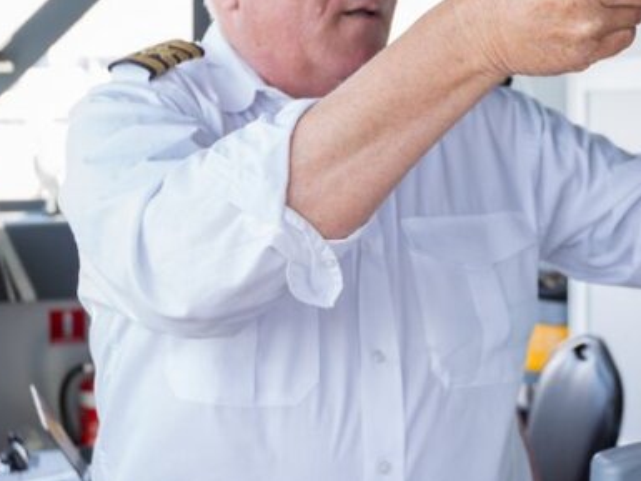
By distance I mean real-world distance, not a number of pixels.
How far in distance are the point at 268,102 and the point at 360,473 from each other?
19.7 inches

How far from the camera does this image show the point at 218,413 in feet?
5.70

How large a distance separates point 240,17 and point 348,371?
520mm

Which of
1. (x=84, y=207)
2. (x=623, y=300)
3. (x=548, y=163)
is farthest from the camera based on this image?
(x=623, y=300)

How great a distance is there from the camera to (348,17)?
1.88 meters

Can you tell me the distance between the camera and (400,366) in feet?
5.81

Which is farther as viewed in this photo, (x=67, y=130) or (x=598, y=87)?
(x=598, y=87)

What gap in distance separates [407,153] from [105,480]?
723 mm

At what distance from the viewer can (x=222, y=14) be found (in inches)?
78.8

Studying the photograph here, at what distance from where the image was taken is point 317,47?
1895 millimetres

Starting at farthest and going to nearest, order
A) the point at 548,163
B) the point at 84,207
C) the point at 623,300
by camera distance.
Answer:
1. the point at 623,300
2. the point at 548,163
3. the point at 84,207

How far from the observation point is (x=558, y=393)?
3.25 metres

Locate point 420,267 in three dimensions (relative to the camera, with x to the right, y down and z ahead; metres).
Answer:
(0.13, 0.03, 1.84)

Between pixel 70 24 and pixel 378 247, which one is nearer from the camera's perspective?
pixel 378 247

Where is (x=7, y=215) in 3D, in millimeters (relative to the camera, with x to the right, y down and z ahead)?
(-1193, -99, 5673)

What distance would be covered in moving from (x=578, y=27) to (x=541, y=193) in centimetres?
77

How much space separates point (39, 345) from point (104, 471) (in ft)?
11.5

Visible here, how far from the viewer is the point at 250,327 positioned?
5.68 feet

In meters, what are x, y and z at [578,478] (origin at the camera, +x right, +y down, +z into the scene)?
(0.54, 0.50, 3.01)

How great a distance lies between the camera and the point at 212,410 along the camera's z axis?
1.74 metres

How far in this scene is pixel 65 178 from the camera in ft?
5.40

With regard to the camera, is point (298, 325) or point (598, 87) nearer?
point (298, 325)

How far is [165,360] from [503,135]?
1.94 ft
